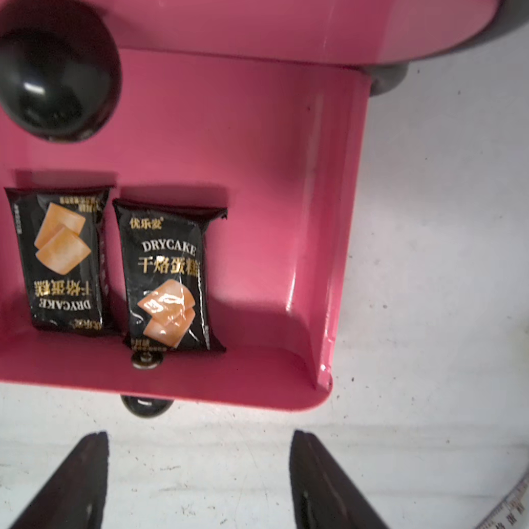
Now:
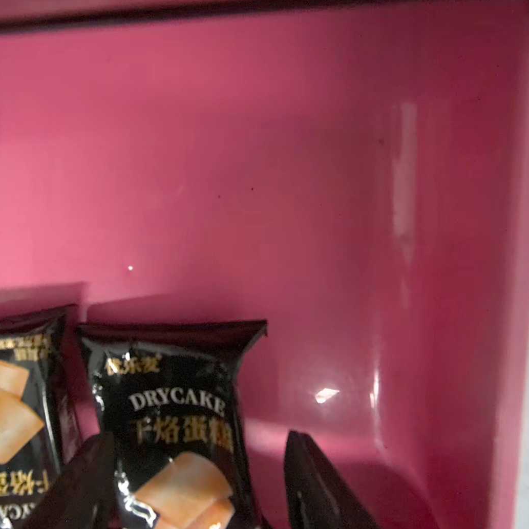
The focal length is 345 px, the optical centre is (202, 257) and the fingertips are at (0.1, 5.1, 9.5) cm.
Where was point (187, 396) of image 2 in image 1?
[176, 245]
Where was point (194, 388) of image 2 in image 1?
[180, 240]
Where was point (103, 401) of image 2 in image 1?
[126, 243]
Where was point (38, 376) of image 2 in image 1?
[90, 222]
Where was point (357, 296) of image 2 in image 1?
[286, 204]
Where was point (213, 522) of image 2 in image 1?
[182, 321]
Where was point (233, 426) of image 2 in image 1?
[200, 264]
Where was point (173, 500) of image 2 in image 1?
[159, 307]
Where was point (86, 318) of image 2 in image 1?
[119, 196]
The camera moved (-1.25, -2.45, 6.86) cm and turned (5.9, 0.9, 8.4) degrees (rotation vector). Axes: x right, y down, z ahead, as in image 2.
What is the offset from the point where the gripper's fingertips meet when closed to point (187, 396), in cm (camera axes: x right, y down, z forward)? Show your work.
In image 1: (176, 245)
Lens distortion: small, but non-square pixels can throw off triangulation
Depth ≈ 9.6 cm
Right of the camera ≈ -0.4 cm
Down from the camera ≈ 3.6 cm
From the fingertips = (right, down, depth) − fingertips = (-0.4, 3.6, 9.6) − (0.1, 5.1, 9.5) = (-0.5, -1.5, 0.1) cm
If I closed now, would that point be between the fingertips? maybe
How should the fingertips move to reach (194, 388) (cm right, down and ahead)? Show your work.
In image 1: (180, 240)
Lens distortion: small, but non-square pixels can throw off triangulation
Depth ≈ 9.6 cm
Right of the camera ≈ -0.2 cm
Down from the camera ≈ 3.4 cm
From the fingertips = (right, down, depth) − fingertips = (-0.2, 3.4, 9.6) − (0.1, 5.1, 9.5) = (-0.3, -1.7, 0.1) cm
If I closed now, would that point be between the fingertips? maybe
